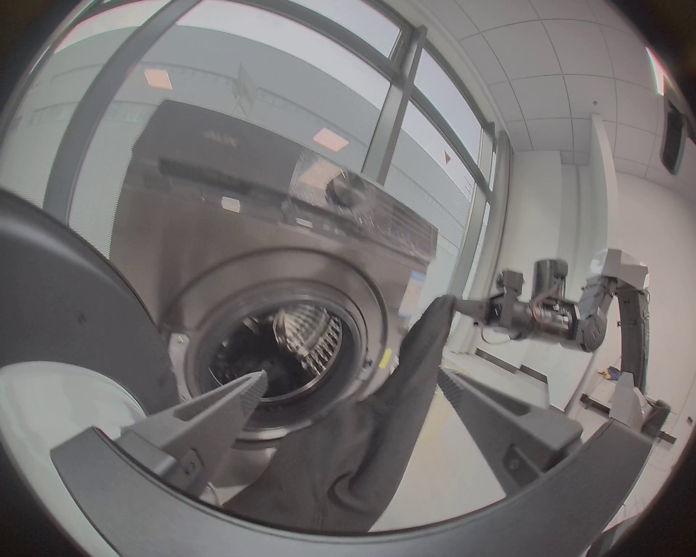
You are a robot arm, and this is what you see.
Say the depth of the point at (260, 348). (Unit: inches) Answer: 19.2in or so.
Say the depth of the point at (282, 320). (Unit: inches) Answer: 22.6in or so.
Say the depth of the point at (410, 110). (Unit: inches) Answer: 40.9in or so.
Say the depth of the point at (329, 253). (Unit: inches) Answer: 11.3in or so.
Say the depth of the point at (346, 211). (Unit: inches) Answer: 10.7in or so.
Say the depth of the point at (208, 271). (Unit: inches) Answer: 8.0in or so.
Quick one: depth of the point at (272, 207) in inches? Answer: Estimated at 8.7in.
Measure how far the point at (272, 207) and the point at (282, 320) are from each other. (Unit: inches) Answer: I'd say 17.1in.
